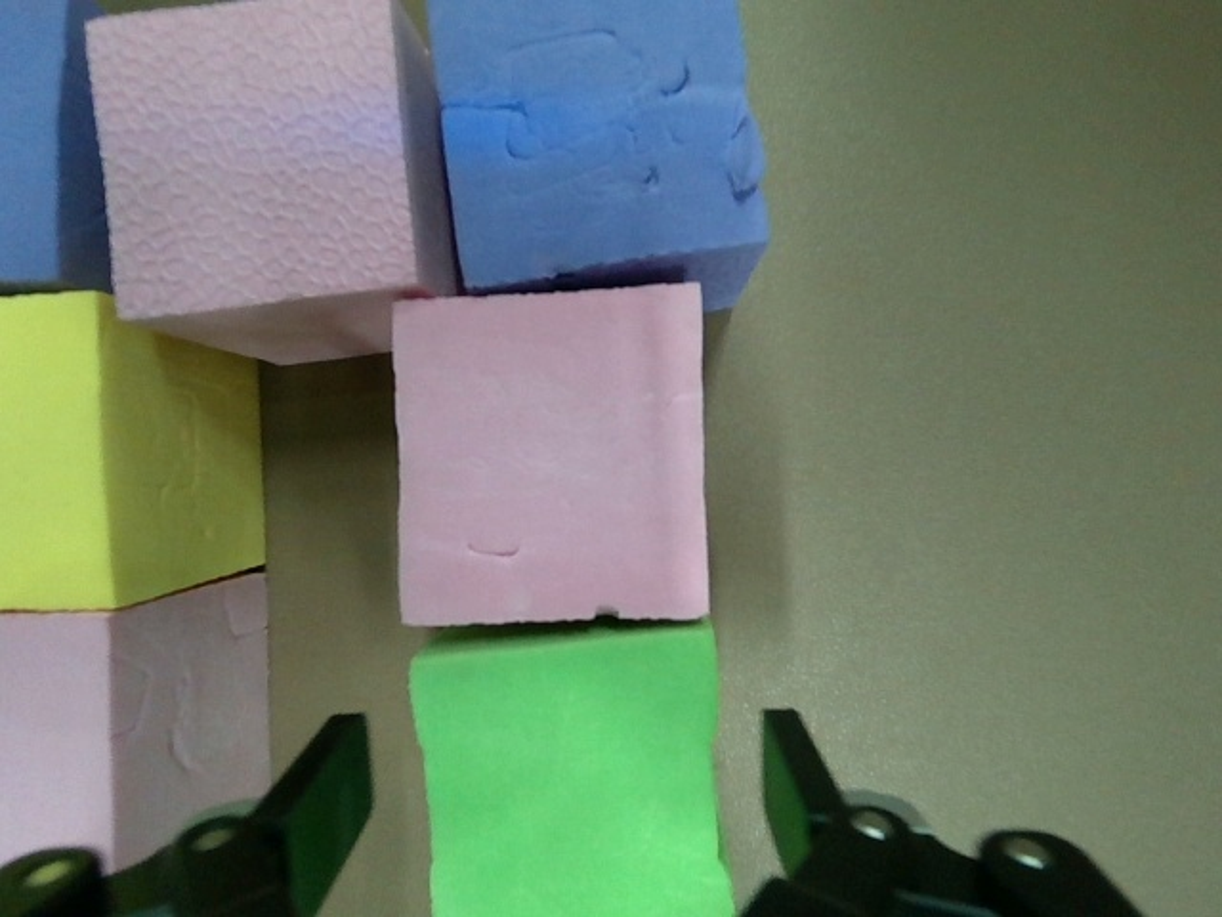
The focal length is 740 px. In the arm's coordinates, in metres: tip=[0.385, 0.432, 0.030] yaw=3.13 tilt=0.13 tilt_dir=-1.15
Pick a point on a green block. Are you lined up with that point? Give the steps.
Green block: at (568, 767)
Where the gripper would land: (566, 730)
Error right in the image ≈ 0.003 m
Error up in the image ≈ 0.001 m
Image right, in the arm's axes = (cos(yaw), sin(yaw)) = (cos(3.13), sin(3.13)) = (-1.000, 0.012)
Image up, in the arm's axes = (-sin(yaw), cos(yaw)) = (-0.012, -1.000)
Move = error right × image right + error up × image up = 0.003 × (-1.000, 0.012) + 0.001 × (-0.012, -1.000) = (-0.003, -0.001) m
Goal = tip + move = (0.385, 0.432) + (-0.003, -0.001) = (0.382, 0.431) m
Distance to move = √((-0.003)² + (-0.001)²) = 0.003 m
Lined up (within 0.02 m)? 0.003 < 0.02, so yes
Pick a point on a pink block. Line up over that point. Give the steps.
Pink block: at (552, 455)
Where the gripper would land: (566, 730)
Error right in the image ≈ 0.000 m
Error up in the image ≈ 0.060 m
Image right, in the arm's axes = (cos(yaw), sin(yaw)) = (cos(3.13), sin(3.13)) = (-1.000, 0.012)
Image up, in the arm's axes = (-sin(yaw), cos(yaw)) = (-0.012, -1.000)
Move = error right × image right + error up × image up = 0.000 × (-1.000, 0.012) + 0.060 × (-0.012, -1.000) = (-0.001, -0.060) m
Goal = tip + move = (0.385, 0.432) + (-0.001, -0.060) = (0.384, 0.372) m
Distance to move = √((-0.001)² + (-0.060)²) = 0.060 m
Lined up to begin with (within 0.02 m)? 0.060 ≥ 0.02, so no
